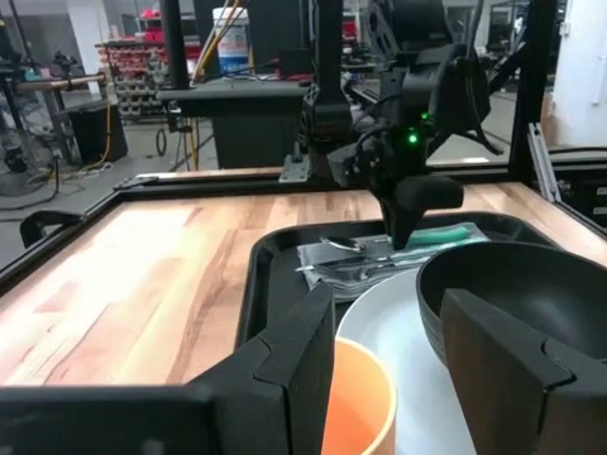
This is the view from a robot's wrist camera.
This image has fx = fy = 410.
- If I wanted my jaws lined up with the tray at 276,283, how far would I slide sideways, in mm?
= left: 97
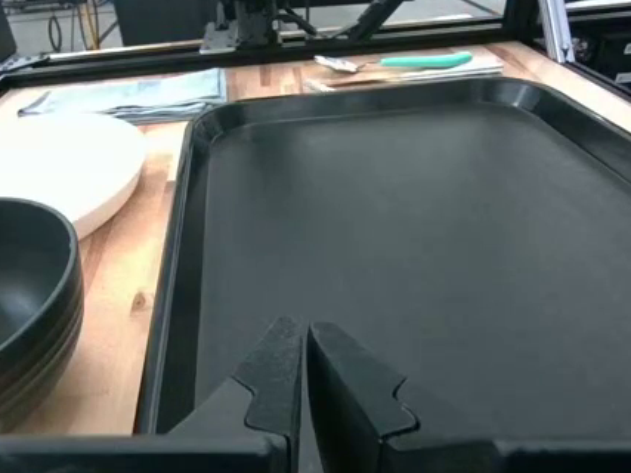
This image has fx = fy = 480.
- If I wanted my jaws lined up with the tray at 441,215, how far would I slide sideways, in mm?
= right: 122
